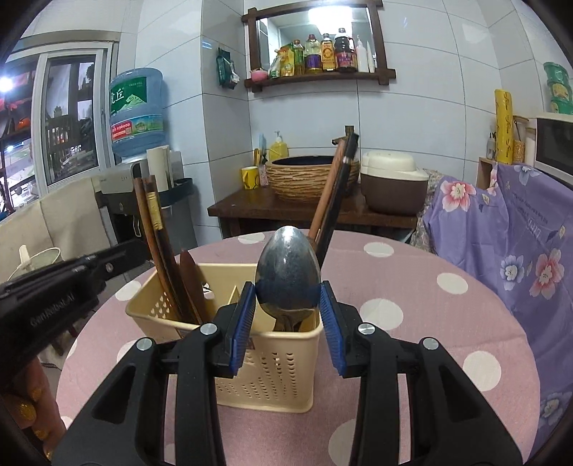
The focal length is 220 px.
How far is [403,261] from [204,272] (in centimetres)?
39.7

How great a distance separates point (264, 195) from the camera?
0.940 m

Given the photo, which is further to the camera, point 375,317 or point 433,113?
point 433,113

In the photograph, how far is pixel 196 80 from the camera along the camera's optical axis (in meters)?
0.698

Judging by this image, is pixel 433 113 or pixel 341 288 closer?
pixel 341 288

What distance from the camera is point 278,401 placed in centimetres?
16.8

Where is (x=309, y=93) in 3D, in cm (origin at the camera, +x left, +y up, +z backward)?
(-11.5, 70.1, -95.6)

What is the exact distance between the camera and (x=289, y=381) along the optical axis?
0.462ft

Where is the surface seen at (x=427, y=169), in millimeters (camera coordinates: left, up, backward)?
(-719, 319, -929)

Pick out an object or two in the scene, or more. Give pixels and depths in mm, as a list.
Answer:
- caddy (279, 362): 124 mm
- metal spoon (288, 272): 114 mm
- chopsticks (158, 229): 168 mm

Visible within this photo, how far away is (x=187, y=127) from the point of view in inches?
31.58

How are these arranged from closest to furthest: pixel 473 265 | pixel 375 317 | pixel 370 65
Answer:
1. pixel 375 317
2. pixel 473 265
3. pixel 370 65

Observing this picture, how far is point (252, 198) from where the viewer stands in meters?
0.932

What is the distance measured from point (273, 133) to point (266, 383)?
1160mm

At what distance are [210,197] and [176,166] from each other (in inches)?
8.53

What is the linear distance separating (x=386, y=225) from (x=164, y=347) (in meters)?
0.700

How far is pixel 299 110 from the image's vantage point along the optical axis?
1014 mm

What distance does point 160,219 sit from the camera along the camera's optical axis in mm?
170
